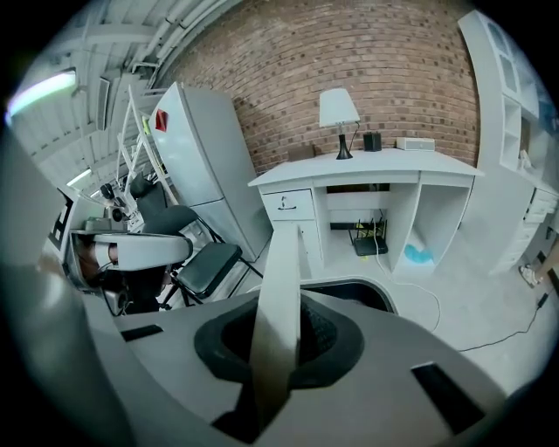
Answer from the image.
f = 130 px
1. Range to the spot at (262, 254)? Round it.
Looks like 131 cm.
2. So how far away from us is the spot at (365, 191) in this picture? Round it.
It's roughly 93 cm from the lens.
3. The spot at (340, 163) is how far from the camera? Round it.
I'd estimate 61 cm.
4. At what distance from the camera does the spot at (311, 202) appear? Round it.
Depth: 68 cm.
5. Looking at this photo, would you say the spot at (358, 235) is nearer to the camera than the spot at (220, 158)? Return a boolean.
false
6. What is the true 3D distance from the spot at (365, 191) to the spot at (358, 235)? Round it.
41 cm or so.
7. Find the distance between the spot at (220, 158) and the spot at (358, 130). Round it.
Just about 105 cm.
